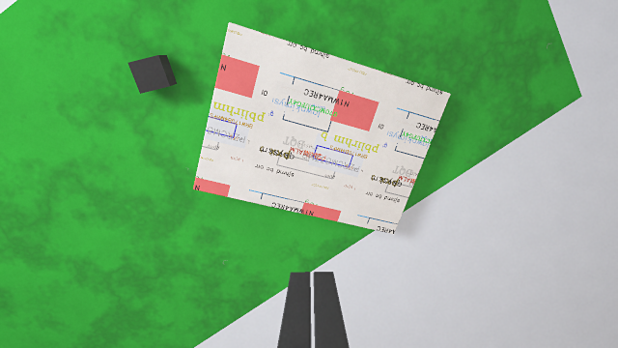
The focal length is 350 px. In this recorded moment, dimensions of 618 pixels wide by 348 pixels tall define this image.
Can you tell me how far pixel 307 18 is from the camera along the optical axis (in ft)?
1.027

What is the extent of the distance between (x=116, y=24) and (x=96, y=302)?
0.931 feet

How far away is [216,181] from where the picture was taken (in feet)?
1.064

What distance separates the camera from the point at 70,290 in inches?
14.59

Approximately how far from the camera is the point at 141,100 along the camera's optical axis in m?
0.318

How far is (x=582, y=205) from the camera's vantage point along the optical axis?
1.355ft

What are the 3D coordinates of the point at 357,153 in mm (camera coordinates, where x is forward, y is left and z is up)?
(332, -46, 20)

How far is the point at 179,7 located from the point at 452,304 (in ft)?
1.446

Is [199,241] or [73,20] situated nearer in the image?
[73,20]

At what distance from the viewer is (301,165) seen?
32.9cm

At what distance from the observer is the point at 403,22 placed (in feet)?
1.061

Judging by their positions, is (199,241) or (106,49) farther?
(199,241)

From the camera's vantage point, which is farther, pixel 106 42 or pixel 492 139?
pixel 492 139

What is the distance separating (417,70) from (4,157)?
392 millimetres

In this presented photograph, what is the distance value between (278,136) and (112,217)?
18.8cm

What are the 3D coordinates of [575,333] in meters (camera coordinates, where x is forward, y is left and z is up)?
(0.480, -0.363, -0.218)

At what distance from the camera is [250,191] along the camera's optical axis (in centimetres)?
33.2
